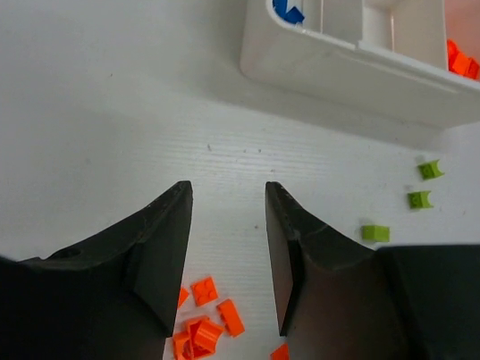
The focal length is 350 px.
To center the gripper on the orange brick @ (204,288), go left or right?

left

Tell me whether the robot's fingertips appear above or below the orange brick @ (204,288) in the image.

above

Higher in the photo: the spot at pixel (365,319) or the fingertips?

the fingertips

